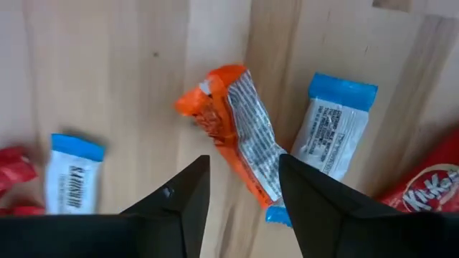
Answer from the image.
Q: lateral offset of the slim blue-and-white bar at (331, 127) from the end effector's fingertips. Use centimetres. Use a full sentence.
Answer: The lateral shift required before the jaws line up with the slim blue-and-white bar at (331, 127) is 4.3 centimetres to the right.
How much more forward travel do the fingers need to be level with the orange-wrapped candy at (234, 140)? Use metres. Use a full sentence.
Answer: To be level with the orange-wrapped candy at (234, 140), the gripper must still advance 0.010 metres.
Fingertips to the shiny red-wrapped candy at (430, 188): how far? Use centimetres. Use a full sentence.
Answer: The shiny red-wrapped candy at (430, 188) sits 9.6 centimetres from the gripper's fingertips.
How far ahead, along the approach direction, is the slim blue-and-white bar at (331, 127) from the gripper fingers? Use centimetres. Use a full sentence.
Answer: The approach-axis offset between the TCP and the slim blue-and-white bar at (331, 127) is 1.7 centimetres.
